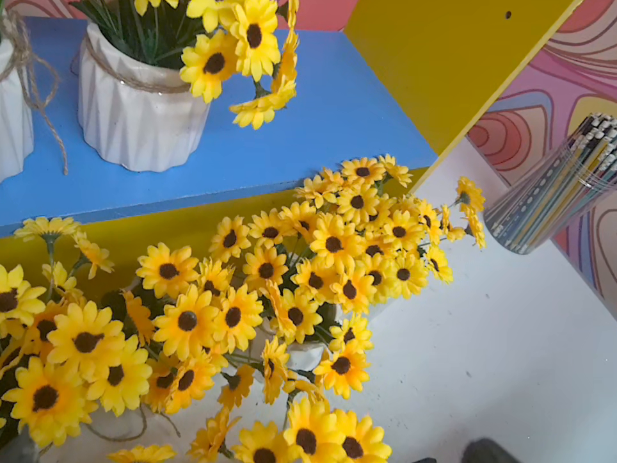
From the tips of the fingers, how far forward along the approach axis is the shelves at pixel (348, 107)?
about 38.0cm
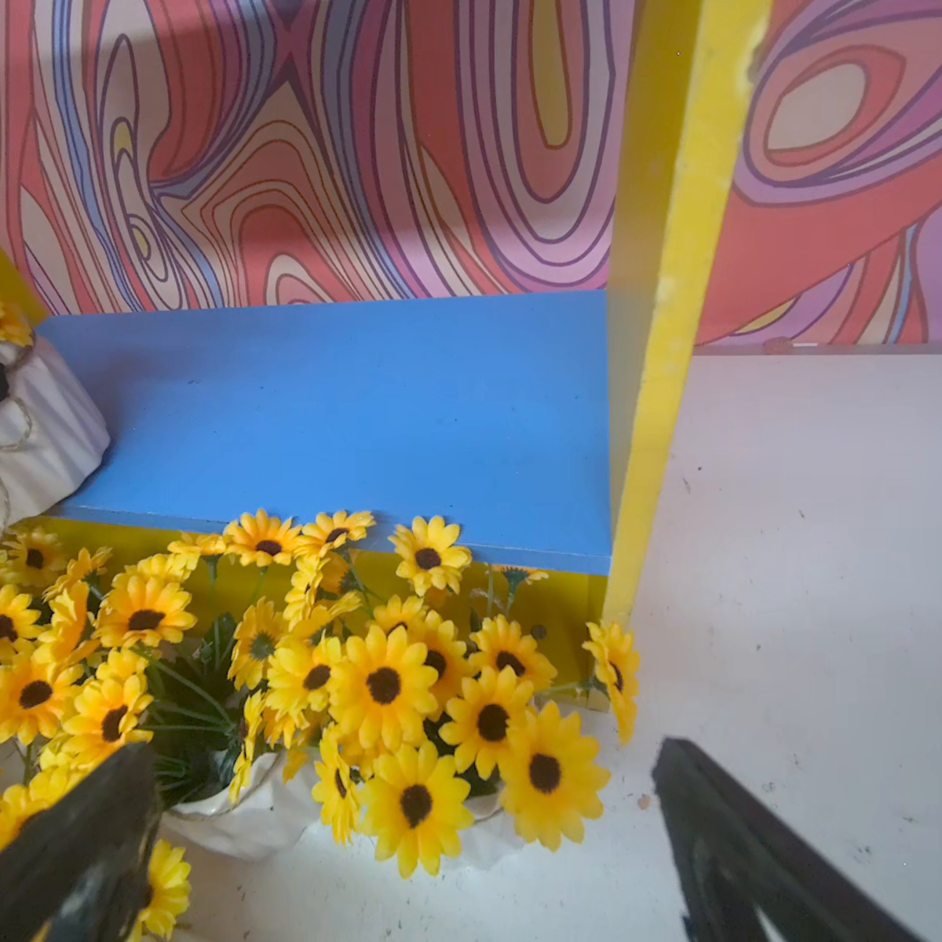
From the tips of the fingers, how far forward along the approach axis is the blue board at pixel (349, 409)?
about 23.7cm
